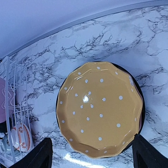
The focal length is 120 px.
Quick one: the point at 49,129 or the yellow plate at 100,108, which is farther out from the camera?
The point at 49,129.
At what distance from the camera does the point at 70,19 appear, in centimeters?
Around 38.2 centimeters.
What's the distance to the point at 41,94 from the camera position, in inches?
Around 15.8 inches.
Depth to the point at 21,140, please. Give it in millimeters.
Around 343 millimeters.
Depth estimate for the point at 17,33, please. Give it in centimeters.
Around 46.6 centimeters.
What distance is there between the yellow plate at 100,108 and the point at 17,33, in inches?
Around 19.6 inches.
